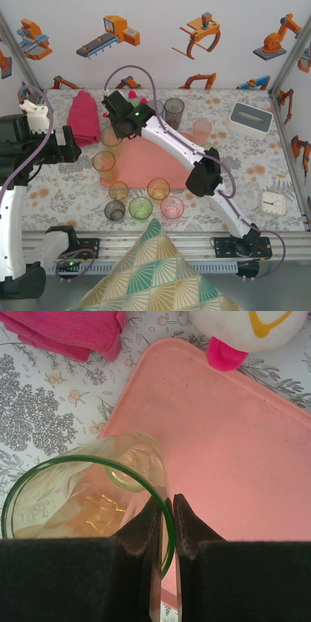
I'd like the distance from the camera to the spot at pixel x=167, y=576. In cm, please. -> 31.3 cm.
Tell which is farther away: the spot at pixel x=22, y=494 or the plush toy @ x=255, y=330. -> The plush toy @ x=255, y=330.
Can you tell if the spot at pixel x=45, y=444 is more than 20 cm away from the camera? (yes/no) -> Yes.
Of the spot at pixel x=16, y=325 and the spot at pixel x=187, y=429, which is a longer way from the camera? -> The spot at pixel x=187, y=429.
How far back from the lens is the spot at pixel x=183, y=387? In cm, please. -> 27.0 cm.
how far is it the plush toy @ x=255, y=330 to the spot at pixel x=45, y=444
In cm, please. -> 25.1 cm.
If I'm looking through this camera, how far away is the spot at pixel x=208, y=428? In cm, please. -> 27.3 cm.
